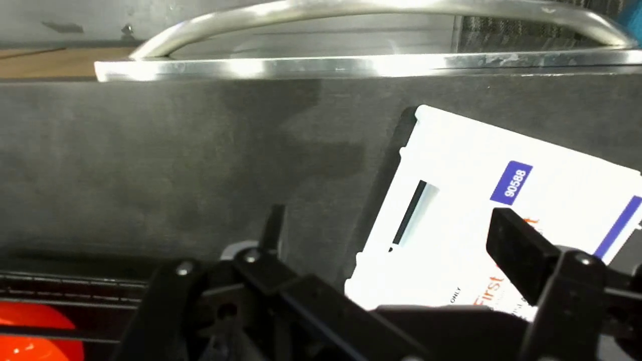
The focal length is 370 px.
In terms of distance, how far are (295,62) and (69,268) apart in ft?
1.08

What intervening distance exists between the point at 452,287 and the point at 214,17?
361 millimetres

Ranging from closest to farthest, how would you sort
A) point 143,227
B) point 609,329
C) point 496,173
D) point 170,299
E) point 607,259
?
point 170,299 < point 609,329 < point 496,173 < point 607,259 < point 143,227

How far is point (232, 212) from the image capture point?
15.33 inches

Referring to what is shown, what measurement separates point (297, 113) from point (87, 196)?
0.23 meters

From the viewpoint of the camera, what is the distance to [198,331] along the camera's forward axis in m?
0.10

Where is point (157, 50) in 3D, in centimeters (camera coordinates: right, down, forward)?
(-17.8, -14.2, 39.9)

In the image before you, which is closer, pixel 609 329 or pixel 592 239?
pixel 609 329

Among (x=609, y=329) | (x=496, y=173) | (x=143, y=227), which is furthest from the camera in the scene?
(x=143, y=227)

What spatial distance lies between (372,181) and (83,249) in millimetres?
324

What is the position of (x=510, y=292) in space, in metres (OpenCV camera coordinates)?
(0.175, 0.102, 0.341)

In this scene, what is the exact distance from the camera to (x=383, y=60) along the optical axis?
0.35m

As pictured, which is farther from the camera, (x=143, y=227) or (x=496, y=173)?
(x=143, y=227)

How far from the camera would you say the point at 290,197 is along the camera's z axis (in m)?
0.39

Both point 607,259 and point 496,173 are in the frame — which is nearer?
point 496,173

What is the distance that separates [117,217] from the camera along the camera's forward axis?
0.39 metres

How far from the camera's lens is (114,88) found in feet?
1.10

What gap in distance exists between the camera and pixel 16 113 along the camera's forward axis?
34.1 cm

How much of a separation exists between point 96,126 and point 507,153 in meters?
0.37

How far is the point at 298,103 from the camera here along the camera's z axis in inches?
13.60

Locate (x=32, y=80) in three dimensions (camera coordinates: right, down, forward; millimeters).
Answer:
(-262, -92, 333)

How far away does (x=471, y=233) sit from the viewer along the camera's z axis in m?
0.32

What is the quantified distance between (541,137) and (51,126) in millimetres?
471
